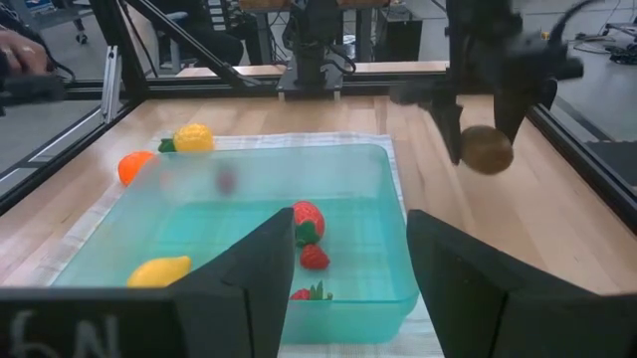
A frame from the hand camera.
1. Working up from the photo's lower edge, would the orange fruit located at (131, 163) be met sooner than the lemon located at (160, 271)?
no
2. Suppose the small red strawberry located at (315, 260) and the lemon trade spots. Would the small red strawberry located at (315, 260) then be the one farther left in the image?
yes
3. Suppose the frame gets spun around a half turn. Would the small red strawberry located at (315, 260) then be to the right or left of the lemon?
left
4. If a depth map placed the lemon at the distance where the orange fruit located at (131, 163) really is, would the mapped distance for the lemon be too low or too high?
too high
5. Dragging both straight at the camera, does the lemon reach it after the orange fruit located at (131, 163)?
no
